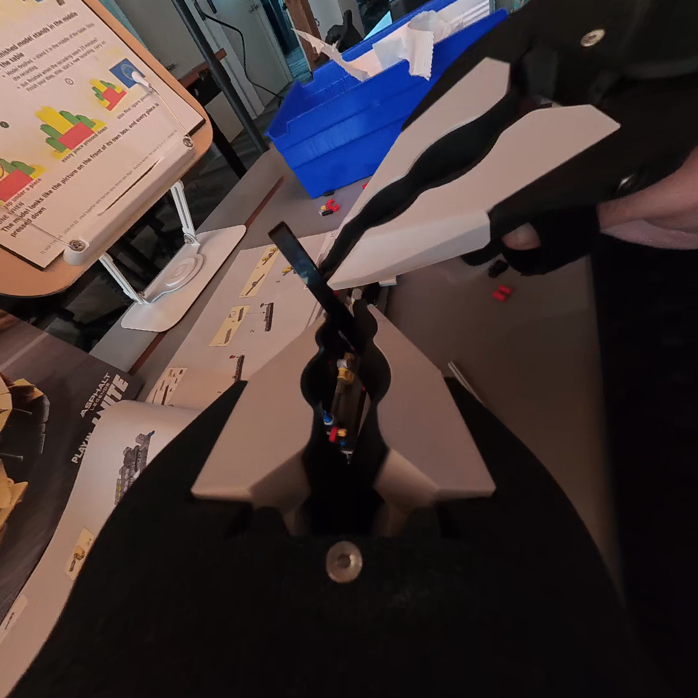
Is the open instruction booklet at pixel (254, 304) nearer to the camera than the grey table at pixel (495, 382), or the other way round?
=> grey table
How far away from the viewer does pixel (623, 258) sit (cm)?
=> 18.8
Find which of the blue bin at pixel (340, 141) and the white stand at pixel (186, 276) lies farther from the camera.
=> white stand
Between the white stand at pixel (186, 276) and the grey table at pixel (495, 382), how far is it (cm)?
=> 47.1
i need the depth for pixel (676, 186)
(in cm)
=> 10.7
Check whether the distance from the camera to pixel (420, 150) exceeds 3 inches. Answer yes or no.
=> Yes.
